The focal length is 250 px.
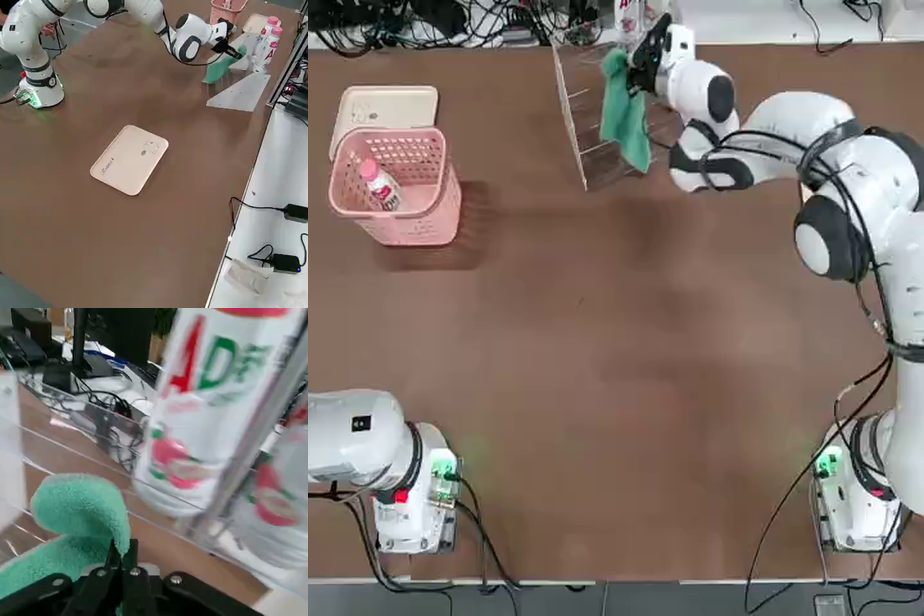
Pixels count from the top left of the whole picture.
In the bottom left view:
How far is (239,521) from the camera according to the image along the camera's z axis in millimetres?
183

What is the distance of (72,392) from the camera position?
745 mm

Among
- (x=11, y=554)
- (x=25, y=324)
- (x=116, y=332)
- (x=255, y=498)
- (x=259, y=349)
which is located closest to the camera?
(x=259, y=349)

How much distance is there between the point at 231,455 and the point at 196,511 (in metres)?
0.05

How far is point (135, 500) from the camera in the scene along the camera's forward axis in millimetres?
186

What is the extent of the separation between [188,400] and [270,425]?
170 millimetres

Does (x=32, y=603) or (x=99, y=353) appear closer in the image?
(x=32, y=603)

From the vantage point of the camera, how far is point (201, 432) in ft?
0.48

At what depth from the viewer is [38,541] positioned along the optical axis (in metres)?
0.34

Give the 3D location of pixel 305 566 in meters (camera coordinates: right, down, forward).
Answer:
(0.098, 0.068, 0.164)

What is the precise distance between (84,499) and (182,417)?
72 mm

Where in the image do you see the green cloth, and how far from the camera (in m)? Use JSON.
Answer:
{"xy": [78, 529], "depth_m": 0.147}

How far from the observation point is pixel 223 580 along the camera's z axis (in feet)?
1.20

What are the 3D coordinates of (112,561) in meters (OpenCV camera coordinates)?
(-0.020, 0.048, 0.119)

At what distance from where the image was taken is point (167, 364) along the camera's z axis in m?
0.14

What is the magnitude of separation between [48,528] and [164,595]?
8.2cm

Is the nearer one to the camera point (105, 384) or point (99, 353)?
point (105, 384)

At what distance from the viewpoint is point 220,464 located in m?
0.16
